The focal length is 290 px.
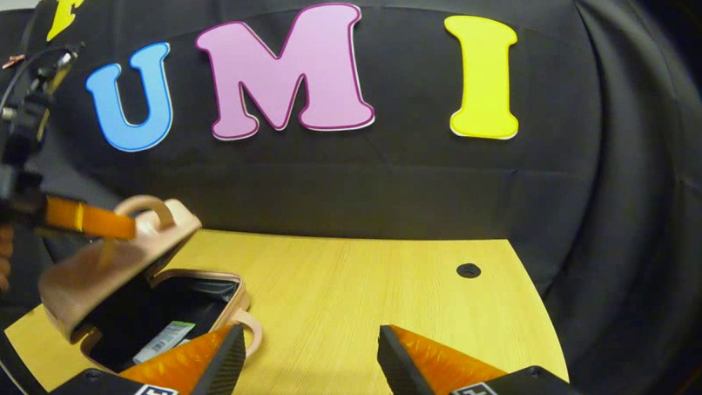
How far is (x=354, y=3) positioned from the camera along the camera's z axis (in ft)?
1.457

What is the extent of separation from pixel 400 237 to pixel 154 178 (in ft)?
2.316

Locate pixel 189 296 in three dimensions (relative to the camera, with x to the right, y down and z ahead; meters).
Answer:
(-0.334, 0.237, 0.484)

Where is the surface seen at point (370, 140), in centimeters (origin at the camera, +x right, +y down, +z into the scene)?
(4.3, -13.4, 57.5)

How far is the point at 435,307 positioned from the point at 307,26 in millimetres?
662

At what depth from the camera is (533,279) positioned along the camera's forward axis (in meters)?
0.697

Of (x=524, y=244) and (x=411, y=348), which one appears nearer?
(x=411, y=348)

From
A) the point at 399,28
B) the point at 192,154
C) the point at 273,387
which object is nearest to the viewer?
the point at 273,387

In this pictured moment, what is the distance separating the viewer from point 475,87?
19.72 inches

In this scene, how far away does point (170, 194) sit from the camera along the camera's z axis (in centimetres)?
69.0

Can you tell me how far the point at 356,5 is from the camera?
0.446m

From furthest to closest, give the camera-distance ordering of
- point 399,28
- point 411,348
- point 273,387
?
point 399,28
point 273,387
point 411,348

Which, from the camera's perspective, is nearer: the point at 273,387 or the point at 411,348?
the point at 411,348

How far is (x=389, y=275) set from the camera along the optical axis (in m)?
0.575

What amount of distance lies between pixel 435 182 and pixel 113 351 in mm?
778

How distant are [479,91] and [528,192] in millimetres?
294

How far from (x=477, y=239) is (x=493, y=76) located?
0.446 m

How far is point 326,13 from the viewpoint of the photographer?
0.452 m

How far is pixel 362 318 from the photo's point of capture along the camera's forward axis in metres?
0.451

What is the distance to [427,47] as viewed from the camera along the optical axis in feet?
1.560

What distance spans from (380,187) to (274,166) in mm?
246

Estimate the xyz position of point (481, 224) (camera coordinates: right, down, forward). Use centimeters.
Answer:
(33.1, 7.2, 65.0)

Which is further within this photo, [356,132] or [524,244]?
[524,244]
